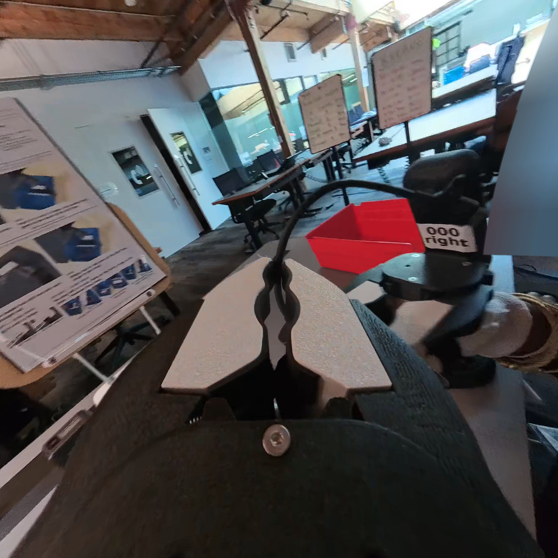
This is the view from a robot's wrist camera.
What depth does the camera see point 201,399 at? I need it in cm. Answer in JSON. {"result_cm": 6.1}
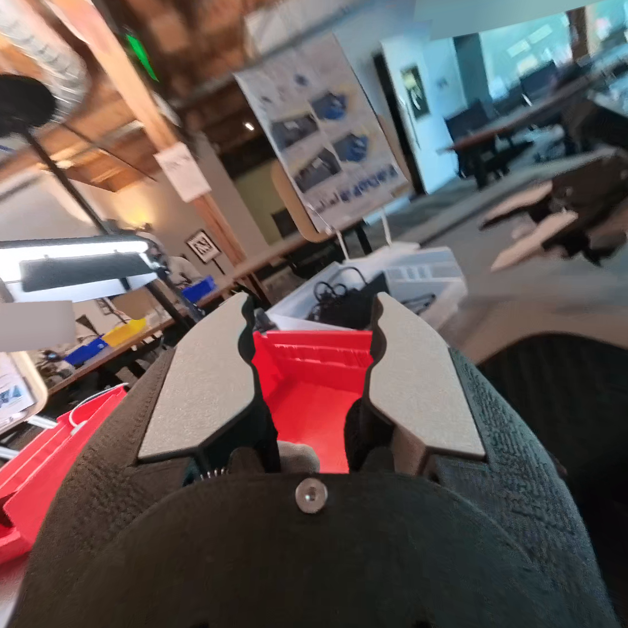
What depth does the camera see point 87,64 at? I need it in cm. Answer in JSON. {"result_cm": 279.9}
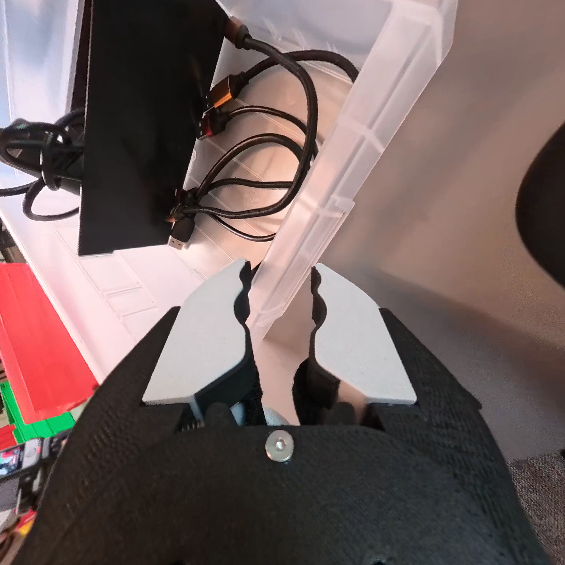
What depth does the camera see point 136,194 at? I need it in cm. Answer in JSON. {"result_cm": 17.4}
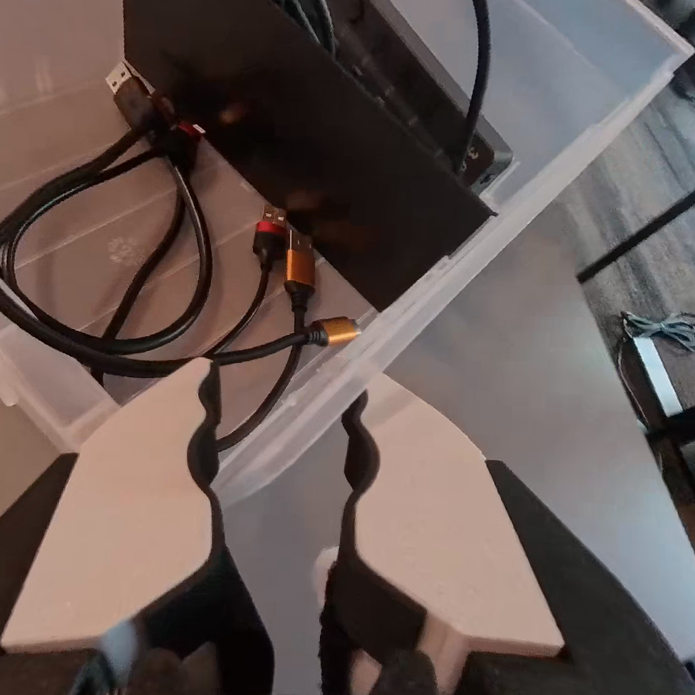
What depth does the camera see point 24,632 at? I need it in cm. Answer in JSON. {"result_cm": 5.4}
